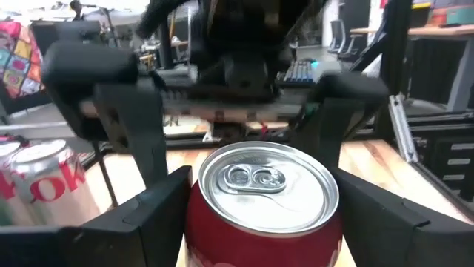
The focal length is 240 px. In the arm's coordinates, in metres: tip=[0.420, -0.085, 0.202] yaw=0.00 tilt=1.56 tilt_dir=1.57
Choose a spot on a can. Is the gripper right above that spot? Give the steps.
Can: pixel (264, 221)
Spot straight below the gripper: (261, 177)
Gap right in the image ~ -0.002 m
Gap up in the image ~ -0.033 m
Image right, in the arm's axes = (cos(yaw), sin(yaw)) = (cos(0.00), sin(0.00)) = (1.000, 0.000)
Image up, in the arm's axes = (-sin(yaw), cos(yaw)) = (0.000, 1.000)
Move = gap right * image right + gap up * image up = -0.002 * (1.000, 0.000) + (-0.033) * (0.000, 1.000) = (-0.002, -0.033) m
New position = tip + move = (0.420, -0.085) + (-0.002, -0.033) = (0.418, -0.118) m
Length of the move = sqrt((-0.002)**2 + (-0.033)**2) = 0.033 m
Lined up (within 0.02 m)? 0.033 >= 0.02, so no
